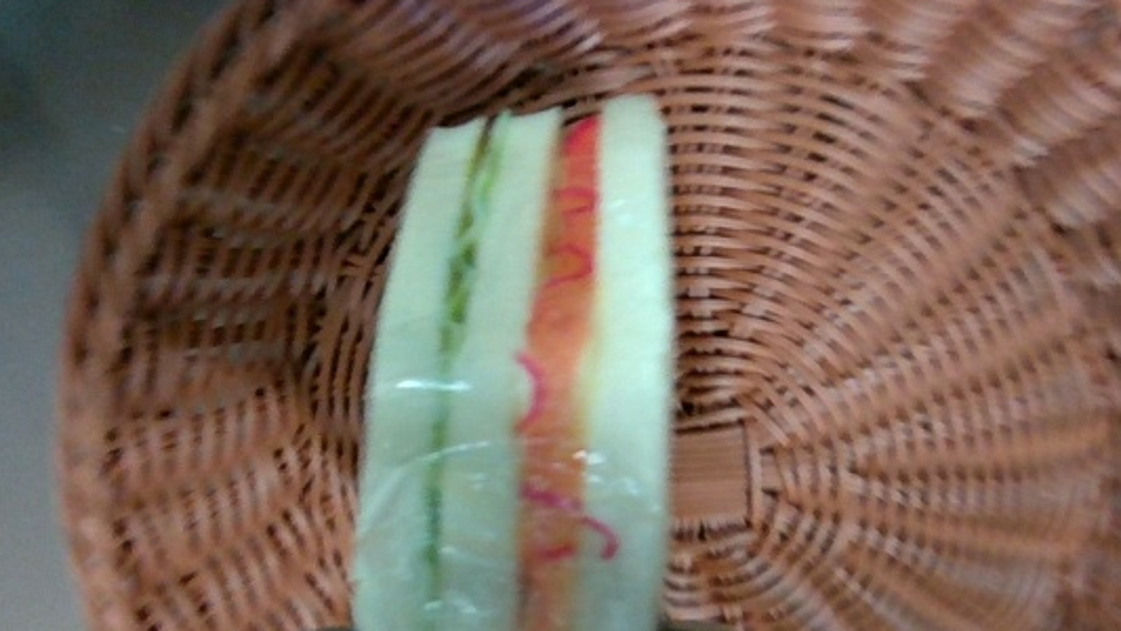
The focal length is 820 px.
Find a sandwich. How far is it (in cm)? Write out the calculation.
Pixel: (516, 474)
Edge pixels: (363, 450), (670, 457)
Size in pixels = √((670 - 363)² + (457 - 450)²) = 307 px
Actual size ≈ 5.2 cm
Distance from the camera = focal length × actual size / size in pixels = 820 × 5.2 / 307 = 13.9 cm
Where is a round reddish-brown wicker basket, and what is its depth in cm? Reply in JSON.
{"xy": [943, 327], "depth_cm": 20.4}
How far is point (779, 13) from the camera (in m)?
0.186
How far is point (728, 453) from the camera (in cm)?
21.5
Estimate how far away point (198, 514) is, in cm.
20.6
